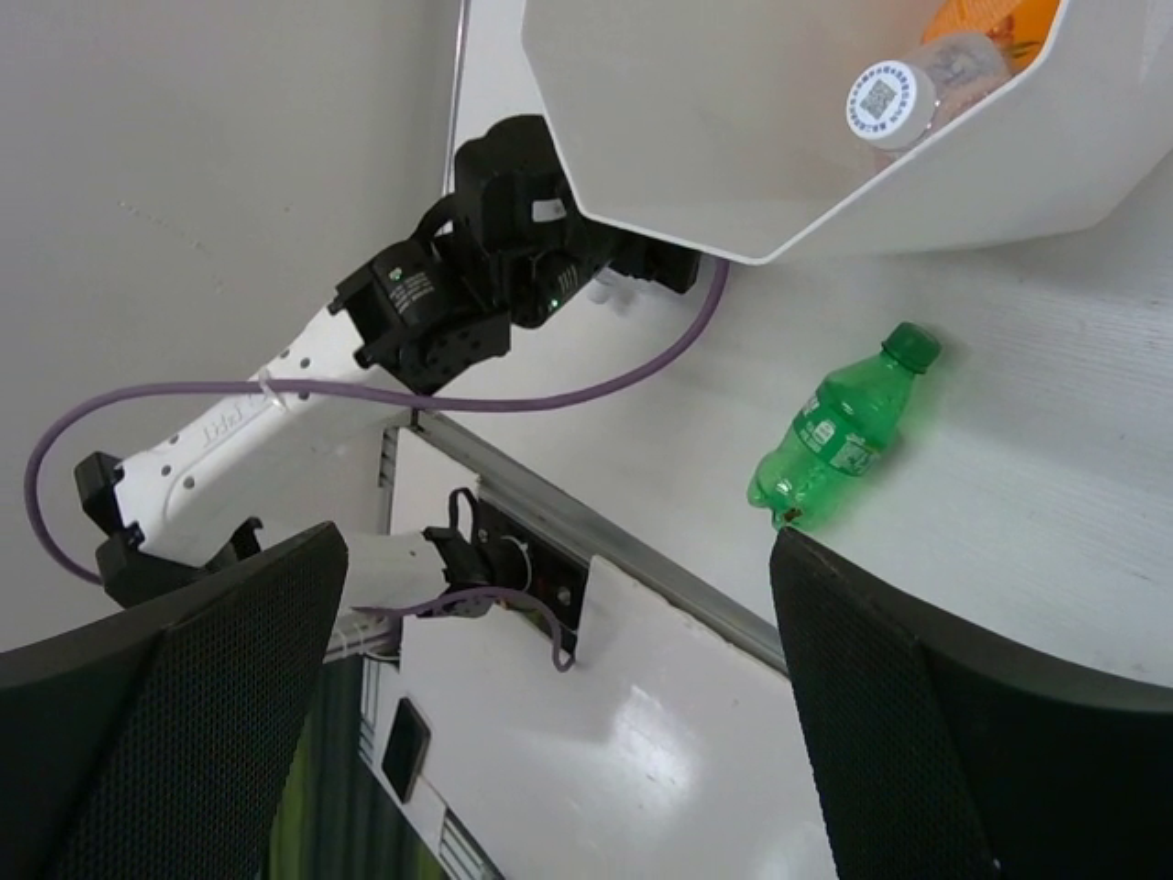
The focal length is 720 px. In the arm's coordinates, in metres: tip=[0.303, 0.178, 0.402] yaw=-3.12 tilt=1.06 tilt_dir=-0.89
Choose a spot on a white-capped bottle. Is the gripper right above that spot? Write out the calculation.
White-capped bottle: pixel (898, 96)
Where the gripper would land: (1076, 427)
Gap right in the image ≈ -0.022 m
Gap up in the image ≈ 0.138 m
Image right, in the arm's axes = (cos(yaw), sin(yaw)) = (cos(-3.12), sin(-3.12)) = (-1.000, -0.022)
Image up, in the arm's axes = (-sin(yaw), cos(yaw)) = (0.022, -1.000)
Move = gap right · image right + gap up · image up = -0.022 · (-1.000, -0.022) + 0.138 · (0.022, -1.000) = (0.025, -0.138) m
Target = tip + move = (0.303, 0.178) + (0.025, -0.138) = (0.328, 0.040) m
Distance to move = √(0.025² + (-0.138)²) = 0.140 m
Lined up (within 0.02 m)? 0.140 ≥ 0.02, so no
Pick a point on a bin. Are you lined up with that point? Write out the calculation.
Bin: pixel (734, 129)
Where the gripper would land: (1076, 427)
Gap right in the image ≈ -0.118 m
Gap up in the image ≈ 0.152 m
Image right, in the arm's axes = (cos(yaw), sin(yaw)) = (cos(-3.12), sin(-3.12)) = (-1.000, -0.022)
Image up, in the arm's axes = (-sin(yaw), cos(yaw)) = (0.022, -1.000)
Move = gap right · image right + gap up · image up = -0.118 · (-1.000, -0.022) + 0.152 · (0.022, -1.000) = (0.121, -0.149) m
Target = tip + move = (0.303, 0.178) + (0.121, -0.149) = (0.424, 0.029) m
Distance to move = √(0.121² + (-0.149)²) = 0.192 m
Lined up (within 0.02 m)? 0.192 ≥ 0.02, so no
